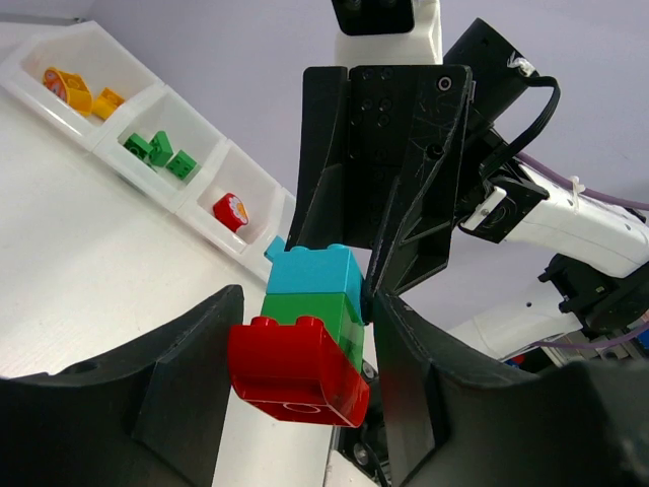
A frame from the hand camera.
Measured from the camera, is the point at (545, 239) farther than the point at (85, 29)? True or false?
False.
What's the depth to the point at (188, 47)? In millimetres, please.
695
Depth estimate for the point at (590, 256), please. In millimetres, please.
380
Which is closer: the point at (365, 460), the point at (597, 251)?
point at (597, 251)
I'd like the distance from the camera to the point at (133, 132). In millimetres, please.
549
